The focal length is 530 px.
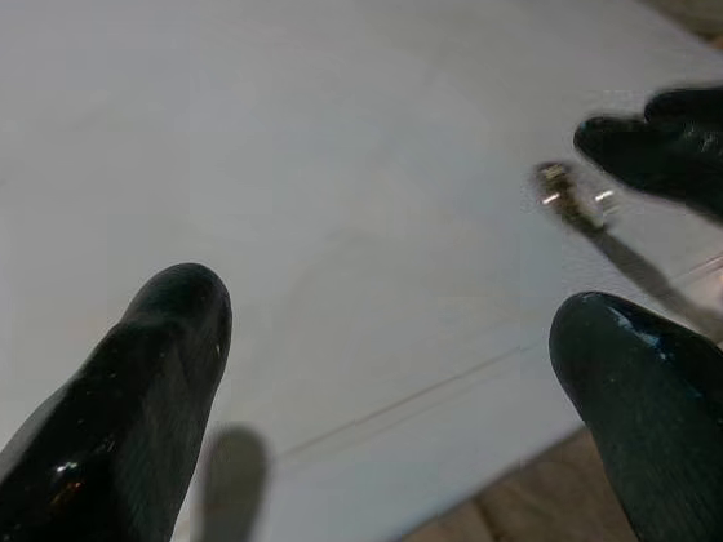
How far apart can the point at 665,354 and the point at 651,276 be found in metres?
0.17

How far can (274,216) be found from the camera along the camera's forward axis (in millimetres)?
192

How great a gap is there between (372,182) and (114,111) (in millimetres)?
109

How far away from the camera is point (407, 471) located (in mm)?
141

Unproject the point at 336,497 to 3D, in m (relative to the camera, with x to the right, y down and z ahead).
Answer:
(-0.007, 0.058, 0.132)

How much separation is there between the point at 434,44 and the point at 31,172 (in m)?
0.24

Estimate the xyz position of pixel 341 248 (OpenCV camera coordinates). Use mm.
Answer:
(-7, -8, 190)

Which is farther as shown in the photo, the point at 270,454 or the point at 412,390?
the point at 412,390

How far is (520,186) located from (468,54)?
12.9cm

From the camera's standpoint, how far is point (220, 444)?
13.4 cm

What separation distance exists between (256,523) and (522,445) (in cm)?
8.0

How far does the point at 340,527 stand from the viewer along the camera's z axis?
0.419 feet

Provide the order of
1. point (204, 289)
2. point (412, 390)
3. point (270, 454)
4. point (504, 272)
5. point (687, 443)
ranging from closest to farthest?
point (687, 443) < point (204, 289) < point (270, 454) < point (412, 390) < point (504, 272)

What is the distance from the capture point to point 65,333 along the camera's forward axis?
0.14m

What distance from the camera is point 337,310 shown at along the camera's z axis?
17.1 centimetres

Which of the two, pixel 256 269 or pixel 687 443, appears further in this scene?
pixel 256 269

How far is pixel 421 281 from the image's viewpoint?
18.8cm

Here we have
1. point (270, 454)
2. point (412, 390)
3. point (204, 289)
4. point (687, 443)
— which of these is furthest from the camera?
point (412, 390)

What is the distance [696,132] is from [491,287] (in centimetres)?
9.3

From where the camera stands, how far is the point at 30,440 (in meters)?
0.06

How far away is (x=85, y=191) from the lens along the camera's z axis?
0.18 m

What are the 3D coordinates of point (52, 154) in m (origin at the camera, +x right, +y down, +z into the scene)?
(-0.113, -0.043, 0.187)

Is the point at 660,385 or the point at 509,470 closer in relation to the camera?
the point at 660,385
